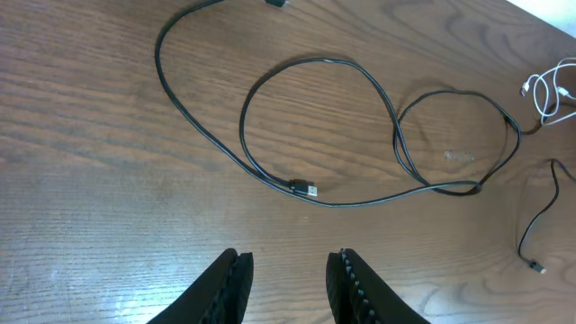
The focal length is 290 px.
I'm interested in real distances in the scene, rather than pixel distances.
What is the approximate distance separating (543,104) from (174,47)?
74.6 centimetres

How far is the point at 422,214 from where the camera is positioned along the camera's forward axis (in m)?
0.47

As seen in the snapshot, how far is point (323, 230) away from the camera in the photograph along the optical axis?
1.258 feet

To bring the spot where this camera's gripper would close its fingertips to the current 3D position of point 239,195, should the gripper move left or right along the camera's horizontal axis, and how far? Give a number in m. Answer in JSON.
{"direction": "left", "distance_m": 0.056}

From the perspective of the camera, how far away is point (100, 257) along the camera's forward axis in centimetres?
27.3

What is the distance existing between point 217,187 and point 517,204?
2.024 feet

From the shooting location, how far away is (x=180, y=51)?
29.8 centimetres

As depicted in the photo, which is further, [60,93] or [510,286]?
[510,286]

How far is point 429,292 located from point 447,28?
17.29 inches

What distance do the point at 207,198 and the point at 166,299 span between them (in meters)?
0.11

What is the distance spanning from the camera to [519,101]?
0.59 meters

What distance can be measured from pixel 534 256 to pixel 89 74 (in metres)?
0.86

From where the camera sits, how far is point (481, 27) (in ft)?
1.71

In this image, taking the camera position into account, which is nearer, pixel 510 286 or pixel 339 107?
pixel 339 107

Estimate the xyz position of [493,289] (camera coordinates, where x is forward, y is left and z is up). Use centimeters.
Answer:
(56.9, -40.0, -25.0)

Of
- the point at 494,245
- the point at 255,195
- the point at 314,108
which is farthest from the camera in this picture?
the point at 494,245

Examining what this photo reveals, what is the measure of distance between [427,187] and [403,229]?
0.256ft

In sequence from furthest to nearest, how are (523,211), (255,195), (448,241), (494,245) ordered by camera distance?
(523,211) → (494,245) → (448,241) → (255,195)

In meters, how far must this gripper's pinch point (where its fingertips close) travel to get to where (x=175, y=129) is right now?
0.24

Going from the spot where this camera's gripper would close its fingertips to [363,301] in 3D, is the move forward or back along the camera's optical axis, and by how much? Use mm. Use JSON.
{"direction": "back", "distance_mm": 28}

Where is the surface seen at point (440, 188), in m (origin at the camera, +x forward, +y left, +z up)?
(0.484, -0.250, -0.044)

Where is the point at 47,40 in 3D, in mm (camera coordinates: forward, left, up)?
(250, 210, 105)

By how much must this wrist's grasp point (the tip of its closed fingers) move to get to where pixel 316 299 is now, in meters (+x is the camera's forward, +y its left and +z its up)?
(0.288, -0.035, -0.146)

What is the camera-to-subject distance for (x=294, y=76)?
0.36m

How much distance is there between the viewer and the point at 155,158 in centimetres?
29.1

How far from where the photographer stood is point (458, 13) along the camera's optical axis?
0.49 meters
